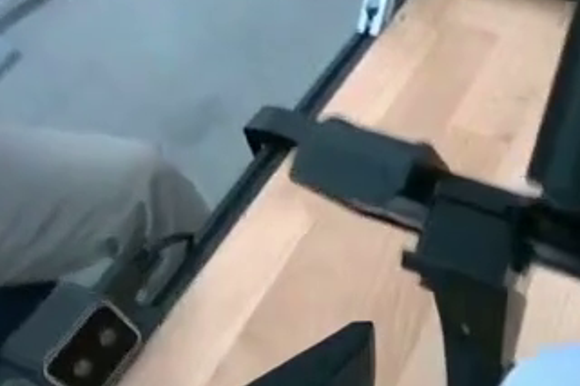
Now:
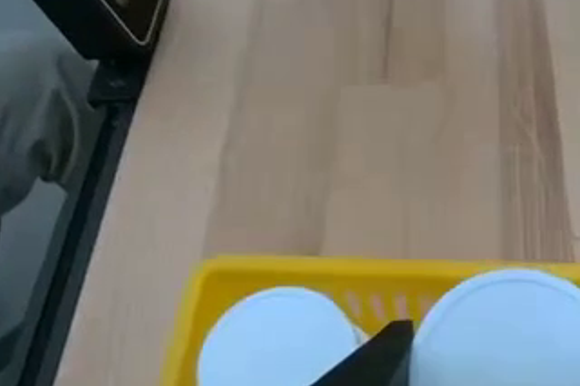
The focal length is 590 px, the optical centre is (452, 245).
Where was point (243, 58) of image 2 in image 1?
out of view
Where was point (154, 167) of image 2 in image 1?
out of view
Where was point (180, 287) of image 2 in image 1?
out of view
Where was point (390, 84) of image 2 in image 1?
out of view
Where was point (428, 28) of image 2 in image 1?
out of view
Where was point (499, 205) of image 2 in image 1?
out of view
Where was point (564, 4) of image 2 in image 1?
out of view
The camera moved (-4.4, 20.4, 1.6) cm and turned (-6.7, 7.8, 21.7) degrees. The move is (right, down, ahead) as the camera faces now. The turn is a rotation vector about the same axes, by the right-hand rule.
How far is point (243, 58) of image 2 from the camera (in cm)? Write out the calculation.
Match in image 1: out of view, so can't triangulate
Depth: about 26.9 cm
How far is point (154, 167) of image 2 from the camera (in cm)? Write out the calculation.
Match in image 1: out of view, so can't triangulate
Depth: about 24.4 cm
